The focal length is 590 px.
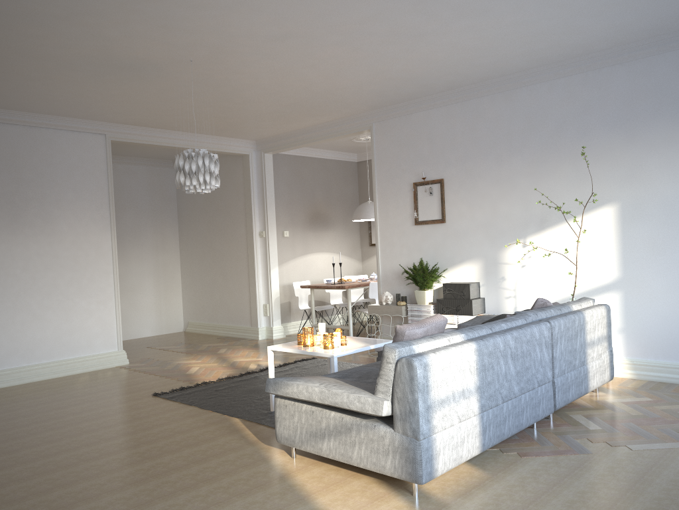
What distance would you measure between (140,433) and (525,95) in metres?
4.44

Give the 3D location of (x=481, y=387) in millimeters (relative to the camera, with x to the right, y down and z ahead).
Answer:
(761, 661, 3159)

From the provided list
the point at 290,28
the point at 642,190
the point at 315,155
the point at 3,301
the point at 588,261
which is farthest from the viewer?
the point at 315,155

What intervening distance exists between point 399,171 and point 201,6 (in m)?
3.35

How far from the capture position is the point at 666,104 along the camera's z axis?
474 centimetres

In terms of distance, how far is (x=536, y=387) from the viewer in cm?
363

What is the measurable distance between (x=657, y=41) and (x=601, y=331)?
2.37 metres

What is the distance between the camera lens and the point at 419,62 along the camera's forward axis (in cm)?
504

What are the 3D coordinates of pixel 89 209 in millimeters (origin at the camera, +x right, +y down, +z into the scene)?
(-2816, -616, 6614)

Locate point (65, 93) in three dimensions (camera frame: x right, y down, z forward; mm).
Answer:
(-2537, -1584, 5453)

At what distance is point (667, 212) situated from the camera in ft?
15.7

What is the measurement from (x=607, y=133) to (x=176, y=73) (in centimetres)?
374

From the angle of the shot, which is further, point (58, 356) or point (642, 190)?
point (58, 356)

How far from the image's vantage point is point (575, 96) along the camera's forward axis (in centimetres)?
524

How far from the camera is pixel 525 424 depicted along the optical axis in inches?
138

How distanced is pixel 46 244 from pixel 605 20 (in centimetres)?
566

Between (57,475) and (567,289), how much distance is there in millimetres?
4326

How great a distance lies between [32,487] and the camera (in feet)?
10.6

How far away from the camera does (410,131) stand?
6.50m

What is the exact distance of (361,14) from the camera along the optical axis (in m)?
3.96

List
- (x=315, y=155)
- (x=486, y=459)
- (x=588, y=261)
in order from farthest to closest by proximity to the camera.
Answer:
1. (x=315, y=155)
2. (x=588, y=261)
3. (x=486, y=459)

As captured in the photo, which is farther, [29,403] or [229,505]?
[29,403]

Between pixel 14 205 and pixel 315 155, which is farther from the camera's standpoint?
pixel 315 155
